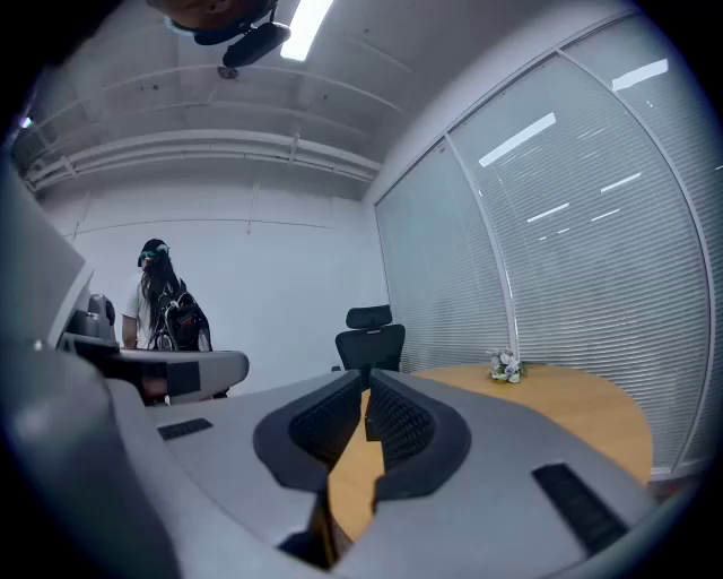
Point <480, 242> vs point <290, 231>, which is nearer the lens?
point <480, 242>
Does point <340, 353> lie farther from the camera than point <280, 248>? Answer yes or no.
No.
Point <296, 257> — depth, in metres?
1.57
Range to point <295, 223>, in metres?
1.63
Less than 0.5 m between the lens and point <442, 281>? Answer yes or no.
No.
